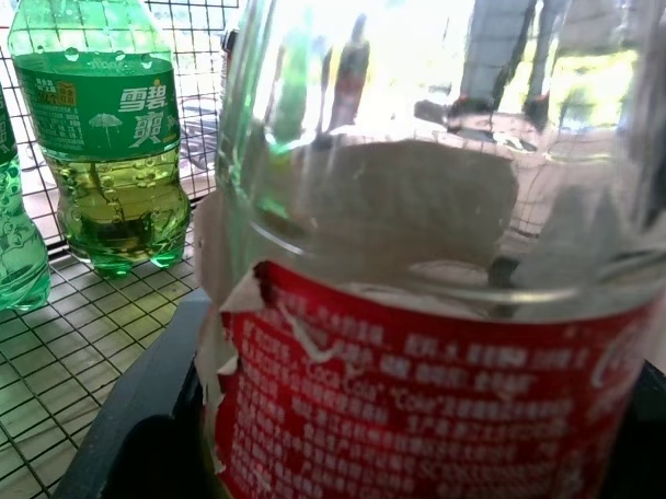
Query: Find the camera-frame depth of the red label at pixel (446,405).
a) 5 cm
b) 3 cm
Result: a
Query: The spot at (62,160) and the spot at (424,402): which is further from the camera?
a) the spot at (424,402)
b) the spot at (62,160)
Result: b
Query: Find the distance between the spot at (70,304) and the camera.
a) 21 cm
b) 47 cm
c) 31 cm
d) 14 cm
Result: a
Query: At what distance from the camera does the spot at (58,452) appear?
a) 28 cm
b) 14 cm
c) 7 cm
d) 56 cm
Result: b
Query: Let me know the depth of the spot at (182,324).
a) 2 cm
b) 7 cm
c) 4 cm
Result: b
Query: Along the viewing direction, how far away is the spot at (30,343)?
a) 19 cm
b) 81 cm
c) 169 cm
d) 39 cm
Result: a
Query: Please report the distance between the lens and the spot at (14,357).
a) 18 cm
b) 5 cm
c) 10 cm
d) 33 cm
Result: a
